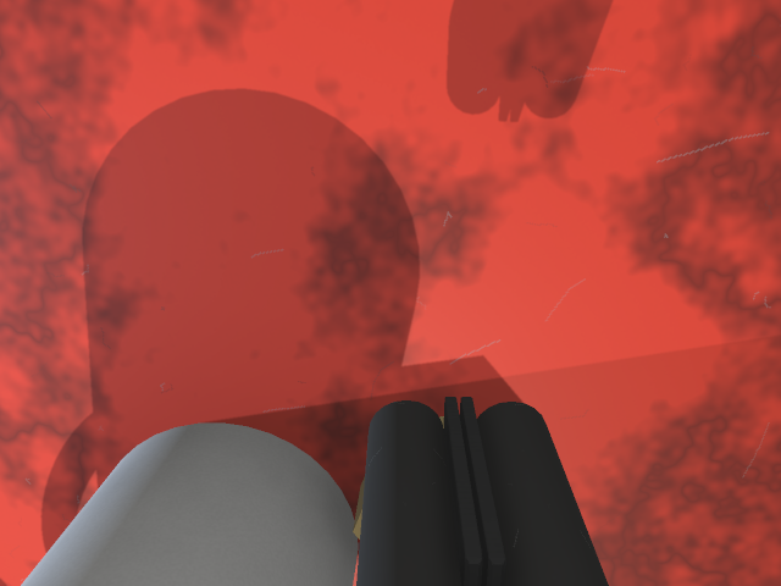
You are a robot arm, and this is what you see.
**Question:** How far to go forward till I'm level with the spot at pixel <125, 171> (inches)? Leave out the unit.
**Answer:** 2.8

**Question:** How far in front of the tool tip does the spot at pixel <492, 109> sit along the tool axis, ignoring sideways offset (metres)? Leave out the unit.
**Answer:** 0.069

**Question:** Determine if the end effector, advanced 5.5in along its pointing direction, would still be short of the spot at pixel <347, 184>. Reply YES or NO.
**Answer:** NO

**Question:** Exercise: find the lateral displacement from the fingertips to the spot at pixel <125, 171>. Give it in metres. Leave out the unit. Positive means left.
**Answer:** 0.078

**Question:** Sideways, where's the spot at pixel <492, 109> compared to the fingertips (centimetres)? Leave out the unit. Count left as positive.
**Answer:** -1.2

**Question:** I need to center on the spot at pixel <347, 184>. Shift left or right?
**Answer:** left

